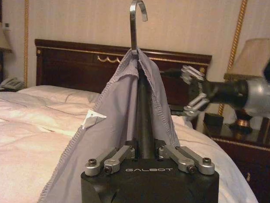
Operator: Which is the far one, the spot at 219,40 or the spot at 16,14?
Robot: spot at 16,14
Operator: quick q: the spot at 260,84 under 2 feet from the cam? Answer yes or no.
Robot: yes
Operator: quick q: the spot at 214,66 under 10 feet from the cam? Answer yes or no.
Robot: yes
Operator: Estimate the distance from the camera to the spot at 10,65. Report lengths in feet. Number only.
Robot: 7.3
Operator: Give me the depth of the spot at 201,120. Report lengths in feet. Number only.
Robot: 5.7
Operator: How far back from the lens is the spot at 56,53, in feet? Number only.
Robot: 6.5
